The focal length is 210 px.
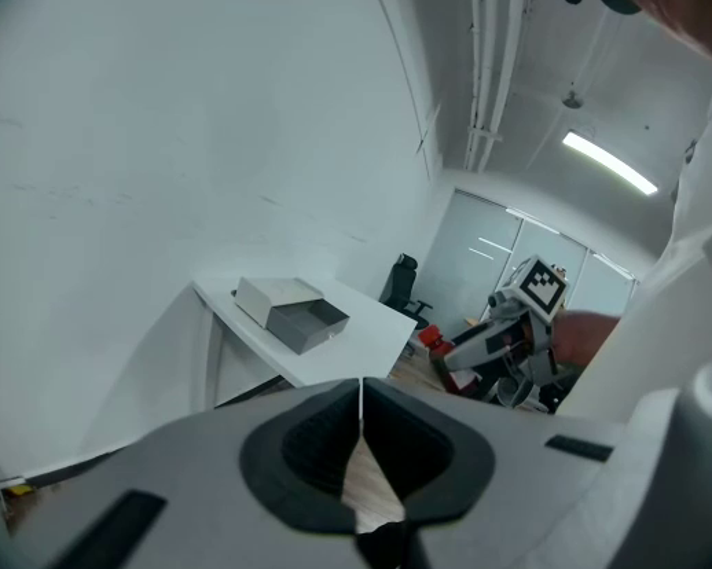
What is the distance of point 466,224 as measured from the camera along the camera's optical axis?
2964 millimetres

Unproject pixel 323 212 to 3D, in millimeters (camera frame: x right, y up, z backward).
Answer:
(-154, 343, -946)

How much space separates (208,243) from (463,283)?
10.771ft

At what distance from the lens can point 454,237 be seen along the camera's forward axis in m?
3.045

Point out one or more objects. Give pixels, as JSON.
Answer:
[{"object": "box", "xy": [290, 315]}]

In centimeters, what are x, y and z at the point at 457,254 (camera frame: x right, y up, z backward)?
(158.8, 46.2, -304.4)

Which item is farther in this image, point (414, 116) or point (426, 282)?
point (426, 282)

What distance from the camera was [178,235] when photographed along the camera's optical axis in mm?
427

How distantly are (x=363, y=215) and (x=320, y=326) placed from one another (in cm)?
93.1

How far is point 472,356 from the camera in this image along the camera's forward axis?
8.51 inches

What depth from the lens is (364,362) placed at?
0.518 metres

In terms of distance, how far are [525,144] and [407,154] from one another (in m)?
2.251

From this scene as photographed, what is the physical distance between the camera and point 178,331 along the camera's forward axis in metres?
0.518

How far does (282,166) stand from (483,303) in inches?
129.76

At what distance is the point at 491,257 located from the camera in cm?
287.1

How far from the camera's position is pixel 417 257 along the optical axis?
10.535 ft

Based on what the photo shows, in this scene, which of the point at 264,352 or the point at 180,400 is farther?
the point at 180,400

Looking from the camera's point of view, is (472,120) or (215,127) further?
(472,120)
